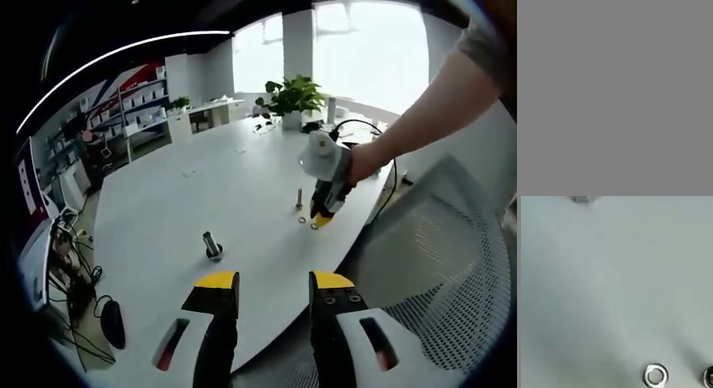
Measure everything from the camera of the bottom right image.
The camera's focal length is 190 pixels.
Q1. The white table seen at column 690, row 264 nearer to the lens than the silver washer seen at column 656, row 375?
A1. No

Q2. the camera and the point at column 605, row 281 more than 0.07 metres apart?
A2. Yes

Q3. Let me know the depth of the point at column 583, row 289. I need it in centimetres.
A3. It's 16.2 centimetres away.

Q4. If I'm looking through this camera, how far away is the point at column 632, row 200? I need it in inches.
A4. Its depth is about 8.2 inches.

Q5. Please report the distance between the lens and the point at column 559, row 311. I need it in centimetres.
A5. Roughly 15.5 centimetres.

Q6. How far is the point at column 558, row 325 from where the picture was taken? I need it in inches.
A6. The camera is 5.9 inches from the point at column 558, row 325.

